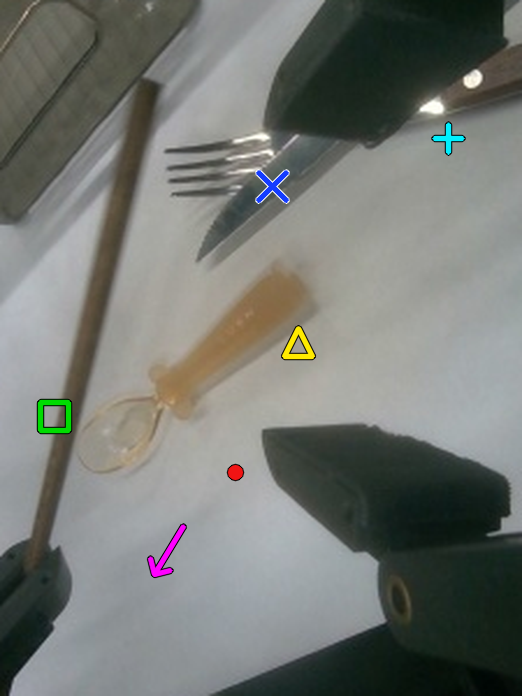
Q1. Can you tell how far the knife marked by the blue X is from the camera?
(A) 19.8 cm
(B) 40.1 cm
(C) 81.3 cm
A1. (A) 19.8 cm

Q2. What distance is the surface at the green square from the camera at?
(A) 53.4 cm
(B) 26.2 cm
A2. (B) 26.2 cm

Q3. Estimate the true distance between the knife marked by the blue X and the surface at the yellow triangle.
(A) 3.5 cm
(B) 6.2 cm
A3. (B) 6.2 cm

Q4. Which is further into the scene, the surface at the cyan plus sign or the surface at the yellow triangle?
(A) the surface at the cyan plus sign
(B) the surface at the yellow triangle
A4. (B) the surface at the yellow triangle

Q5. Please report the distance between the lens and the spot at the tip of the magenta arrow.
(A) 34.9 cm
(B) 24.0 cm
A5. (B) 24.0 cm

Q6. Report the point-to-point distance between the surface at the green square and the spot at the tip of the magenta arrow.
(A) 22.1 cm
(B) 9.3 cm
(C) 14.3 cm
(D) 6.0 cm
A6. (B) 9.3 cm

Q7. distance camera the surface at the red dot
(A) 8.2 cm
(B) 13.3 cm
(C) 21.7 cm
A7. (C) 21.7 cm

